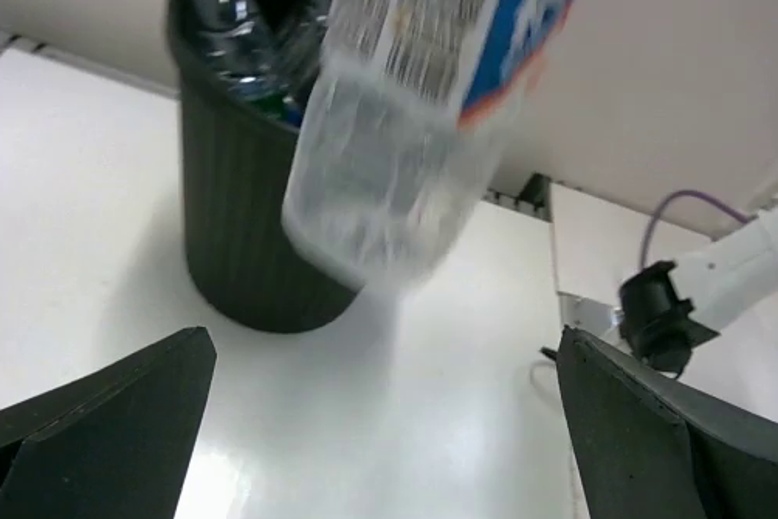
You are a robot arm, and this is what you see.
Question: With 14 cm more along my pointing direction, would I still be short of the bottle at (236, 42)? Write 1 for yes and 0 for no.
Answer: 1

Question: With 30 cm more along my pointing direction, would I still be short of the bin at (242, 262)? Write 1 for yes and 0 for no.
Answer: 0

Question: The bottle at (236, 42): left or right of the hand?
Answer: Left

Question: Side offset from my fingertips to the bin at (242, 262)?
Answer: 12.5 cm to the left

